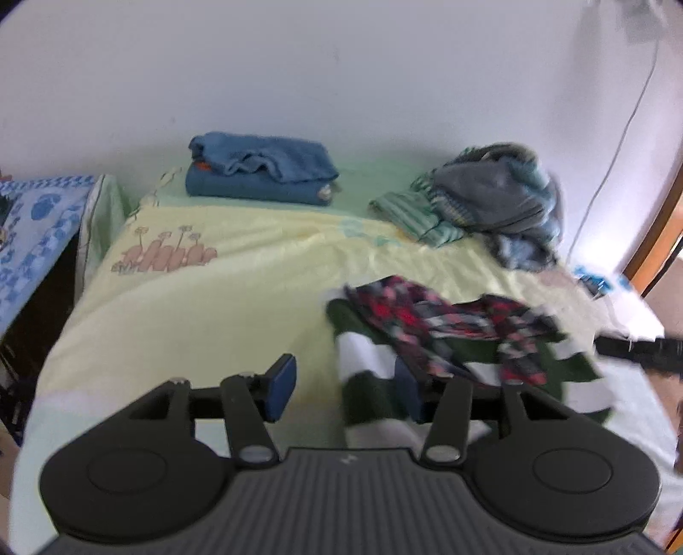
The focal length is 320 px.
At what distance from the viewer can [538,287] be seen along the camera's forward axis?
1.546 ft

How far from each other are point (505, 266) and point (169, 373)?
0.493 meters

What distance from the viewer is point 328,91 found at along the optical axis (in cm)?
53.9

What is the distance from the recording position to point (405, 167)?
2.211 feet

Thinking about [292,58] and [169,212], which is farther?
[292,58]

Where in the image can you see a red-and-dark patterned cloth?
(431, 325)

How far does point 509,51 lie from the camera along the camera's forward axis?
50.7 centimetres

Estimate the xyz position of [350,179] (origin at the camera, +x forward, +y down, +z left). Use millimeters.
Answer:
(604, -206, 2)

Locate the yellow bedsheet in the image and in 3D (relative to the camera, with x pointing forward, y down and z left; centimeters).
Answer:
(214,308), at (28.8, 2.2, 13.3)

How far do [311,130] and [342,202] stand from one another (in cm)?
19.1

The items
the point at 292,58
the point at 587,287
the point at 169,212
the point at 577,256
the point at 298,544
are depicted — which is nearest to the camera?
the point at 298,544

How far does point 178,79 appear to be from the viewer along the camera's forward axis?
452 millimetres

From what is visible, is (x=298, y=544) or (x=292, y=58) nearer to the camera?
(x=298, y=544)

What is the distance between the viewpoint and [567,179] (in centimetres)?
75.7

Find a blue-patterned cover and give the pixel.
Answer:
(34, 231)

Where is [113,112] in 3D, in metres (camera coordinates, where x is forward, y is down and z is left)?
(0.446, -0.358, 0.494)

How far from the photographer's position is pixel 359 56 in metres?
0.501

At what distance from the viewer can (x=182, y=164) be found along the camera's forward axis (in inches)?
21.14

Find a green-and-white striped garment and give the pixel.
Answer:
(367, 384)

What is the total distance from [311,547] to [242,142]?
57.6 centimetres

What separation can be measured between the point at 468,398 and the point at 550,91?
2.806 ft
